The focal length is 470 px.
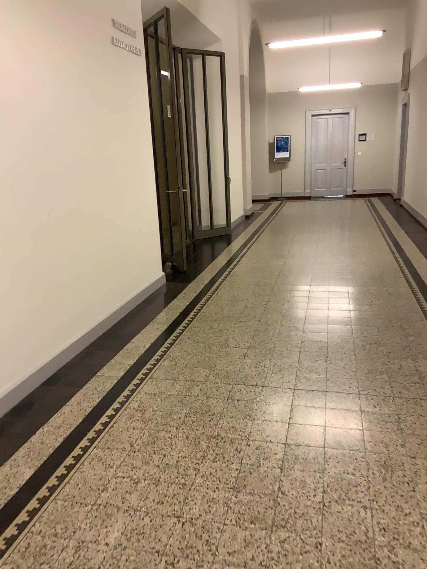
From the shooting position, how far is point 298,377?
3227mm

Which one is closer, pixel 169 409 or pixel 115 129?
pixel 169 409

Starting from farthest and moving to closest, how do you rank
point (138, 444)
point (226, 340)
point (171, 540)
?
1. point (226, 340)
2. point (138, 444)
3. point (171, 540)

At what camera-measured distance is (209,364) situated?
351 cm

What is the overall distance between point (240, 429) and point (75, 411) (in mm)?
1041

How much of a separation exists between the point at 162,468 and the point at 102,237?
2.39 meters

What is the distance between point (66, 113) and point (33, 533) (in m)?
2.86

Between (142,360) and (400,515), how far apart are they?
7.04 ft

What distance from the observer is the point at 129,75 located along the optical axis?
4.77 m

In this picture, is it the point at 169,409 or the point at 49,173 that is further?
the point at 49,173

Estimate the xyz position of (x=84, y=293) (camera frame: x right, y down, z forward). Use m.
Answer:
(-1.06, 0.13, 3.94)

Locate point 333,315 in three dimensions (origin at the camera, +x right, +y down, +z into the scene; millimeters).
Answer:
(1108, 342, 4344)

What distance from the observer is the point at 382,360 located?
3.43 metres

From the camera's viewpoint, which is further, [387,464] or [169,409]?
[169,409]

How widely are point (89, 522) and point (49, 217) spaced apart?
2113 mm

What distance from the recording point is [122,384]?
10.7 ft

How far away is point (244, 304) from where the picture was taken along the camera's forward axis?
15.8ft

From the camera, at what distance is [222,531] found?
196 centimetres

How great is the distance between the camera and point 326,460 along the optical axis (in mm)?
2357

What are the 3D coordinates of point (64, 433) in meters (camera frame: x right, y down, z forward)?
(-0.84, 0.88, 2.70)

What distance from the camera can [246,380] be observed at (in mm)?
3230

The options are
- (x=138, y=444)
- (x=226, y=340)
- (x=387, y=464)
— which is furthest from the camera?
(x=226, y=340)

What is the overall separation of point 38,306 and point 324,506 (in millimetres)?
2245
